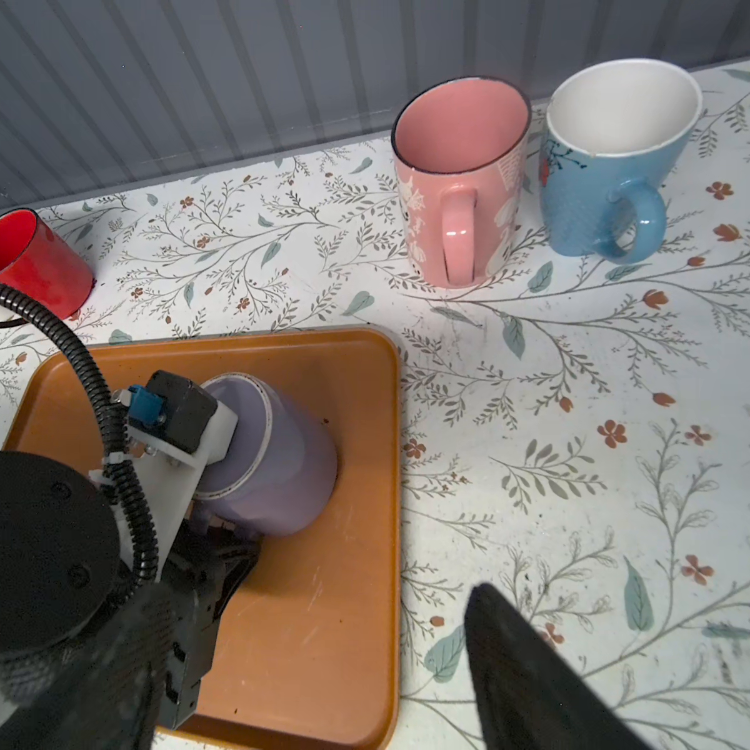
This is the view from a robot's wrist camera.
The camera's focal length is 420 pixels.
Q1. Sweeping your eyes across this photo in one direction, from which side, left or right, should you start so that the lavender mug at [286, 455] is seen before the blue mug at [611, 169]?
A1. left

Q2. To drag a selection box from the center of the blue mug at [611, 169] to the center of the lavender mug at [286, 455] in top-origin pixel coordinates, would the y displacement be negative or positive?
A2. positive

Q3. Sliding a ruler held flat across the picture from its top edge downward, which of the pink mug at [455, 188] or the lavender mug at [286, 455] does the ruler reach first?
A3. the pink mug

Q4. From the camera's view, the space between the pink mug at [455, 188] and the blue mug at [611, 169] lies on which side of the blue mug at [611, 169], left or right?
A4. left

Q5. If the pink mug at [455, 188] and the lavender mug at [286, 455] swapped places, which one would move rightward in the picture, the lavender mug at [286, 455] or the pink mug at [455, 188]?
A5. the lavender mug

